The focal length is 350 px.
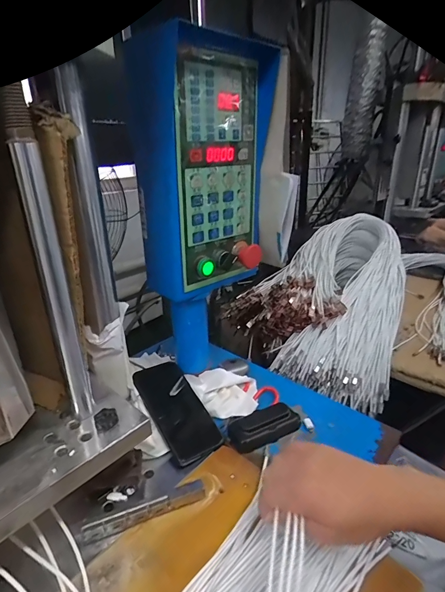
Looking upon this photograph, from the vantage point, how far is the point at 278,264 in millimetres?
583

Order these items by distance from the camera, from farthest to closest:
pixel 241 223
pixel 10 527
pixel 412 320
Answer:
1. pixel 412 320
2. pixel 241 223
3. pixel 10 527

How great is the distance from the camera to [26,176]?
28.8cm

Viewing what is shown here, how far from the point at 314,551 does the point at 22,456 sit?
29.9 centimetres

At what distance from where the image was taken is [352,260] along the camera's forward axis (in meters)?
0.995

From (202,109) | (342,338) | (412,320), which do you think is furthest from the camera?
(412,320)

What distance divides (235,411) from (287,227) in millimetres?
300

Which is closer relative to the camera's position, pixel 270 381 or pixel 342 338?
pixel 270 381

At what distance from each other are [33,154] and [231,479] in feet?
1.374

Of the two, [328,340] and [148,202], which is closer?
[148,202]

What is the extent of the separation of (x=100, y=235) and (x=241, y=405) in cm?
32.7

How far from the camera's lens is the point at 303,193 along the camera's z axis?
5.187 ft

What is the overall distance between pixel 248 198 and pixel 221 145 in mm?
92

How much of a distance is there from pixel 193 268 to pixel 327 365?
14.19 inches

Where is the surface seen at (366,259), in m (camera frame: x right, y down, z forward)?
(0.403, -0.103, 0.970)

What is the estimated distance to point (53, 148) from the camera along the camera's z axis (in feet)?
0.980

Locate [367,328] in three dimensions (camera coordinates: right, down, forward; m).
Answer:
(0.300, 0.067, 0.719)

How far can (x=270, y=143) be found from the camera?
518 millimetres

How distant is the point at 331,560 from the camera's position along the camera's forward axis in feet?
1.129

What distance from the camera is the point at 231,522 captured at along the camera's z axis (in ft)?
1.346

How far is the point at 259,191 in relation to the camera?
546 millimetres

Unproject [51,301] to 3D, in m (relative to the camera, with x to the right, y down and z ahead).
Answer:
(-0.162, 0.005, 0.329)

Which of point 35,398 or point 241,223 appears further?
point 241,223
